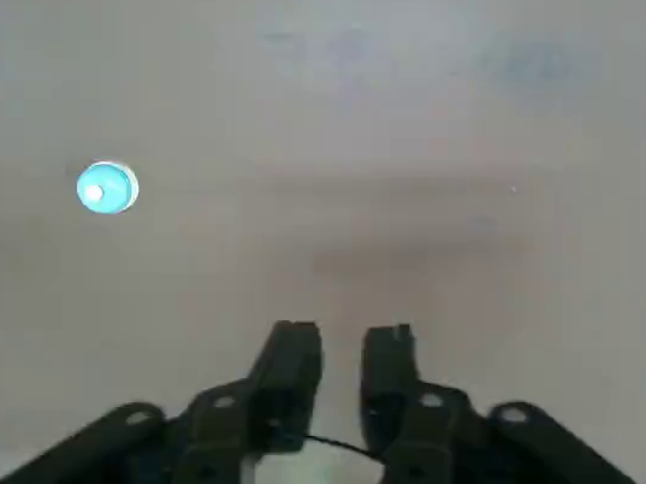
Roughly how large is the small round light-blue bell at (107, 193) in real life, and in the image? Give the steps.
Real span ≈ 6.1 cm
Edges: (107, 161), (107, 213)
Apparent span = 213 − 161 = 52 px
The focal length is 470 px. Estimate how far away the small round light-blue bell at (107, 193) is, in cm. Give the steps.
Depth = focal length × real span ÷ apparent span = 470 × 6.1 ÷ 52 = 55.1 cm
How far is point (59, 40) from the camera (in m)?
0.53
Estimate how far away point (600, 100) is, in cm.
54.7
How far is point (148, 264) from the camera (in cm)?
58.9
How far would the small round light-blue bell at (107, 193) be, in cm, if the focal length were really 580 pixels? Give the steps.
Depth = focal length × real span ÷ apparent span = 580 × 6.1 ÷ 52 = 68.0 cm
